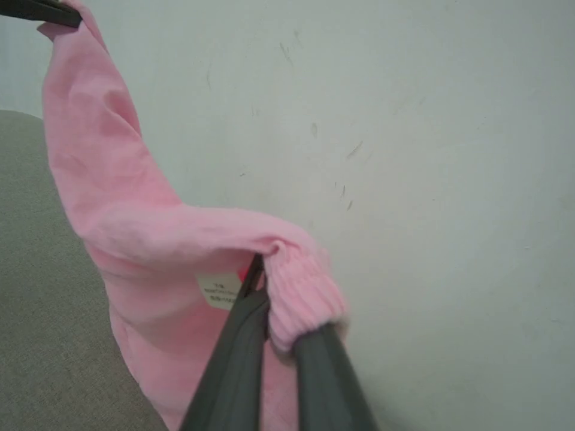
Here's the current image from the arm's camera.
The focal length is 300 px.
3D dist the surface at <18, 157> to the surface at <261, 55> (m):
0.437
the surface at <413, 369> z-depth (m):
0.439
estimated depth of the surface at <424, 61> (m):
0.292
the surface at <261, 55> observed depth (m):
0.395
